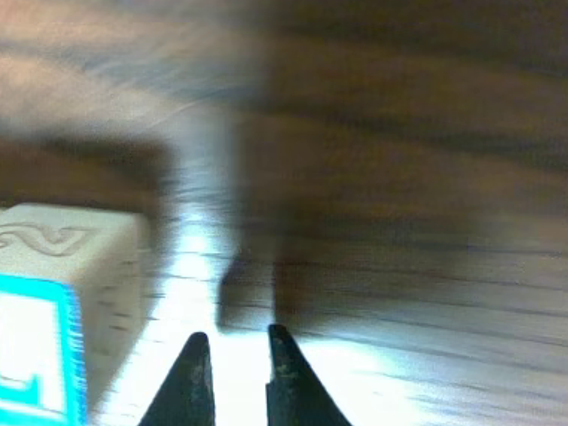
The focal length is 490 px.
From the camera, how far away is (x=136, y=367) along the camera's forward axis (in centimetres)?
11.1

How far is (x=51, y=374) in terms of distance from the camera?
0.245ft

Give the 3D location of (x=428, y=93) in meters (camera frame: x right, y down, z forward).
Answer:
(0.024, -0.021, 0.085)

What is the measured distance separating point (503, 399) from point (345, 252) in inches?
1.74

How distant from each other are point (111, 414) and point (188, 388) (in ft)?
0.197

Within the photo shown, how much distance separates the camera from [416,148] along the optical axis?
0.291 ft

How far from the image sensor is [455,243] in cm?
9.4

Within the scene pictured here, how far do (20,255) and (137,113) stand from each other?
3.4 cm

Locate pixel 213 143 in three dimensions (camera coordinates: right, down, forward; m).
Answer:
(-0.014, -0.013, 0.091)

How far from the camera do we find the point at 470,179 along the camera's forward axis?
0.294ft

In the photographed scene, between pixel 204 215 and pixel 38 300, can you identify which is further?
pixel 204 215

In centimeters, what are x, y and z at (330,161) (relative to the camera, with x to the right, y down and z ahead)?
(0.8, -1.0, 9.1)

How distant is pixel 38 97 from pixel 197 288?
51mm

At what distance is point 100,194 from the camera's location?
97 mm

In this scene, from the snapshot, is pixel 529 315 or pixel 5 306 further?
pixel 529 315

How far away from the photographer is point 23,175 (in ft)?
0.318

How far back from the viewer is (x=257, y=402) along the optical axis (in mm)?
111

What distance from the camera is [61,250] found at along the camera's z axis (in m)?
0.080

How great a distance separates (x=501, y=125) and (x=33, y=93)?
0.087m

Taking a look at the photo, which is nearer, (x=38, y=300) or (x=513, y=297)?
(x=38, y=300)
